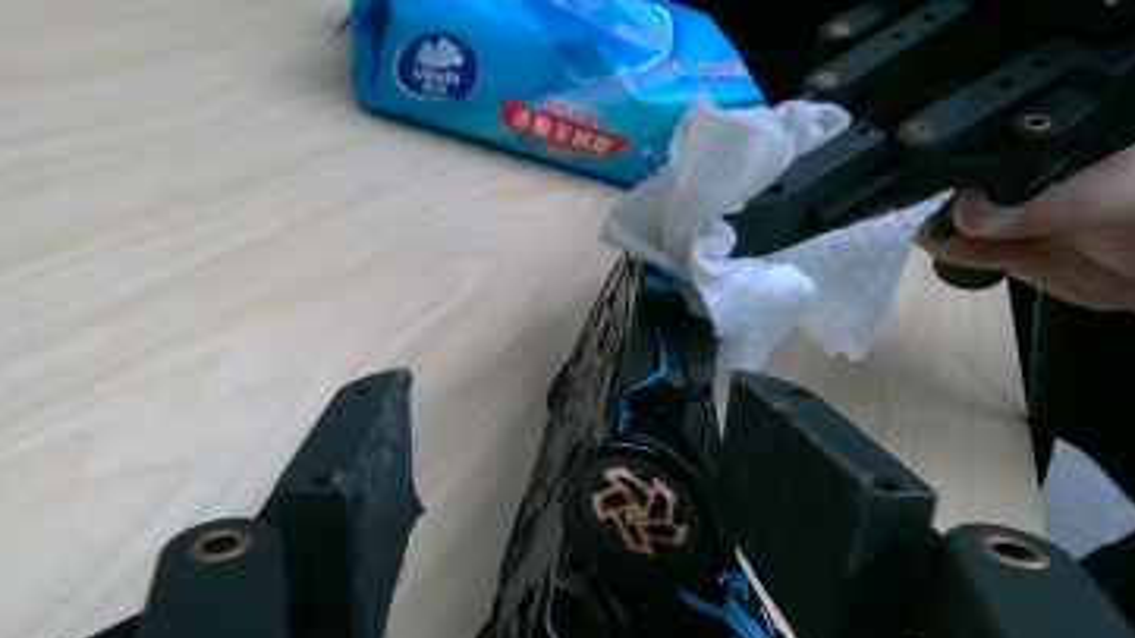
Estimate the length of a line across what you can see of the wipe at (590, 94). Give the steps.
True size ≈ 18.7 cm
Edge pixels: (359, 94), (762, 94)
Apparent size = 762 - 359 = 403 px
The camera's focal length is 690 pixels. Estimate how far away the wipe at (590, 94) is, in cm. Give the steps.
Distance = focal length * true size / apparent size = 690 * 18.7 / 403 = 32.0 cm
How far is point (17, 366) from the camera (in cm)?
16.6
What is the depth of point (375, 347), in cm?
21.0
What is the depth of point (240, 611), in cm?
5.6
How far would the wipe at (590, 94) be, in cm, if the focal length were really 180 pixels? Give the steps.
Distance = focal length * true size / apparent size = 180 * 18.7 / 403 = 8.4 cm
